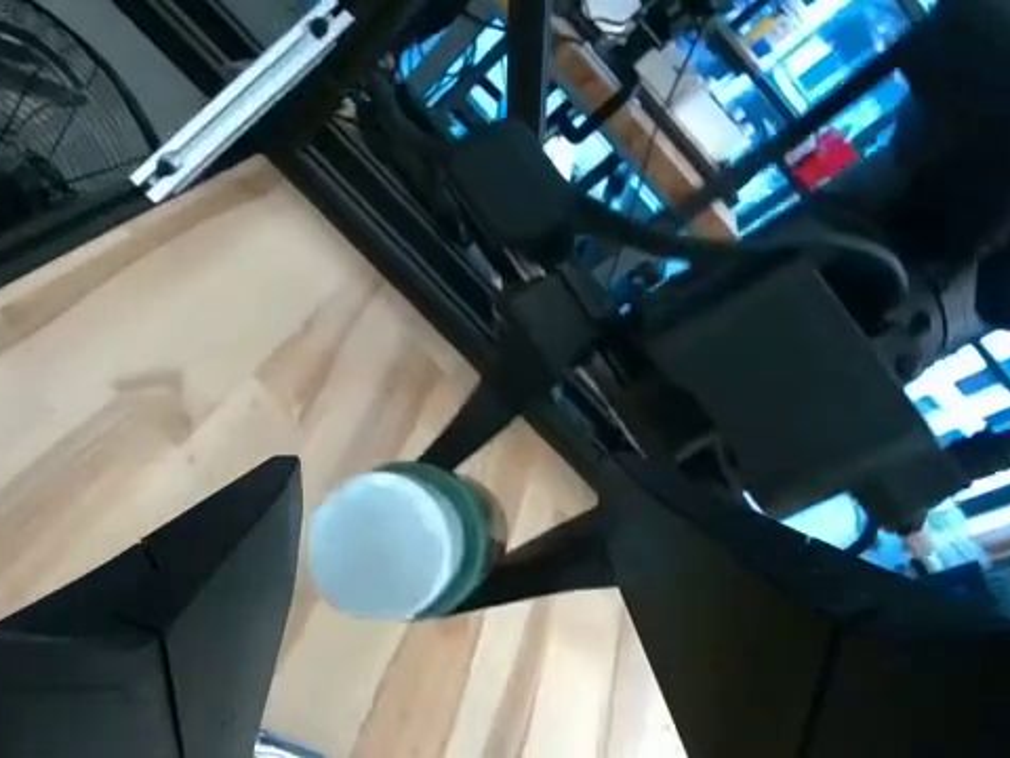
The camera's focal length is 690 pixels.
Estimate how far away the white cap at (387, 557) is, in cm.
11.9
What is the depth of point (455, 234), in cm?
51.1
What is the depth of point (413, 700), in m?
0.306
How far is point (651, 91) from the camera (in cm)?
133.7
